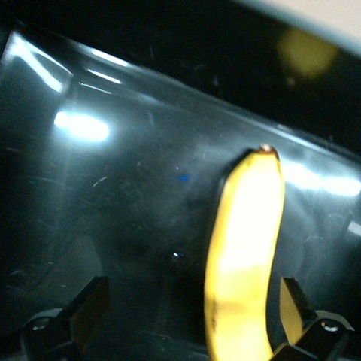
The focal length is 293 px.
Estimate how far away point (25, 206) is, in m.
0.189
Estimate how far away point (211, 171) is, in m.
0.194
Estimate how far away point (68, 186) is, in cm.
19.0
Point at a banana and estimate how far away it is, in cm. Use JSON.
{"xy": [244, 240], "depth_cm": 15.9}
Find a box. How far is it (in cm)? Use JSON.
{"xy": [120, 188], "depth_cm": 19.2}
